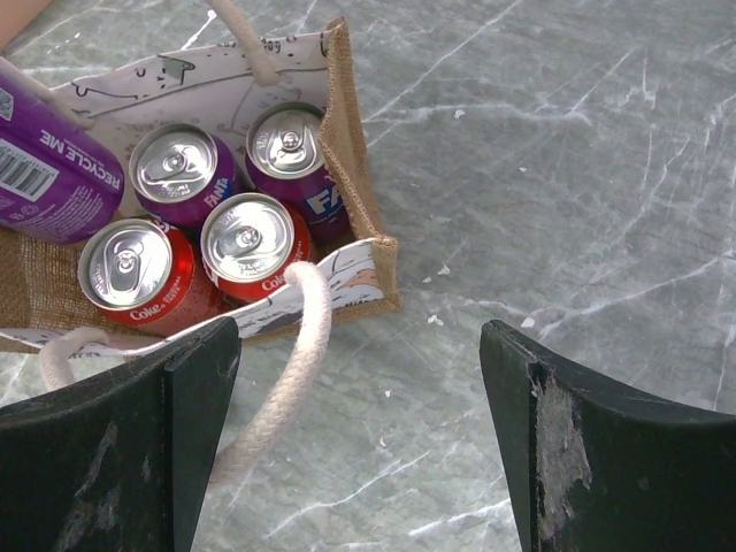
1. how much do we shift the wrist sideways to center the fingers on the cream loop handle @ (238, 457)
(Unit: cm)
To line the gripper up with the cream loop handle @ (238, 457), it needs to move 3.6 cm to the left.
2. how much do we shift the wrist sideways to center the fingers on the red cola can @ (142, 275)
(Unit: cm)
To line the gripper up with the red cola can @ (142, 275), it needs to move 12.9 cm to the left.
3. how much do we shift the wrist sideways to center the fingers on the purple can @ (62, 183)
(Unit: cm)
To line the gripper up with the purple can @ (62, 183), it needs to move 15.4 cm to the left.
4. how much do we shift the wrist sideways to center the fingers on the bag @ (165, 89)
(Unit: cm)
To line the gripper up with the bag @ (165, 89), it needs to move 11.9 cm to the left.
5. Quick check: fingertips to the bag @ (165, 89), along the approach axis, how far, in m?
The axial distance from the jaws to the bag @ (165, 89) is 0.163 m.
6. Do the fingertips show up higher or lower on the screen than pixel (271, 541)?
In the camera image, the fingertips appear higher than pixel (271, 541).
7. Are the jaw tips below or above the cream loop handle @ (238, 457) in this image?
The jaw tips appear above the cream loop handle @ (238, 457) in the image.
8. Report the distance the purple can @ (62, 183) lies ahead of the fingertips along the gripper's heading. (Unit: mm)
The axial distance from the jaws to the purple can @ (62, 183) is 94 mm.
